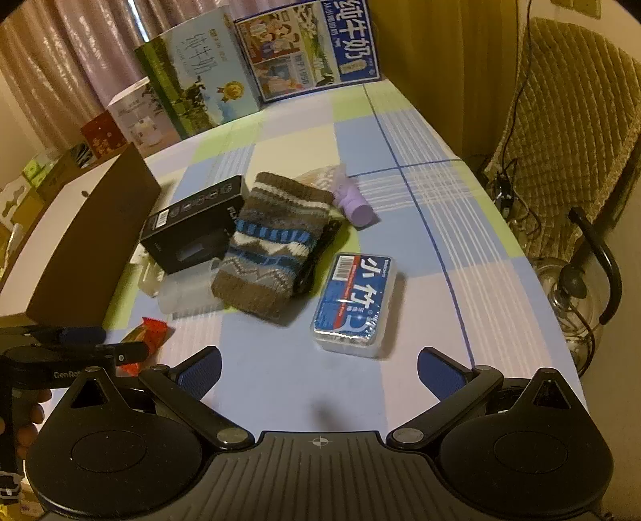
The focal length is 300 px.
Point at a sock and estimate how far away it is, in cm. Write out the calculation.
Pixel: (283, 217)
Edge pixels: (240, 309), (299, 183)
Size in pixels = √((299 − 240)² + (309 − 183)²) = 139 px
Actual size ≈ 13.8 cm
Distance = focal length × actual size ÷ size in pixels = 300 × 13.8 ÷ 139 = 29.8 cm
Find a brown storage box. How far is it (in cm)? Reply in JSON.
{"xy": [61, 279], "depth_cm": 26.6}
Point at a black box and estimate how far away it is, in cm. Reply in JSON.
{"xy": [192, 232], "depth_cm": 29.5}
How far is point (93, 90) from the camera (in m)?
1.053
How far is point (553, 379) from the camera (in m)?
0.066
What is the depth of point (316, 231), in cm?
28.2
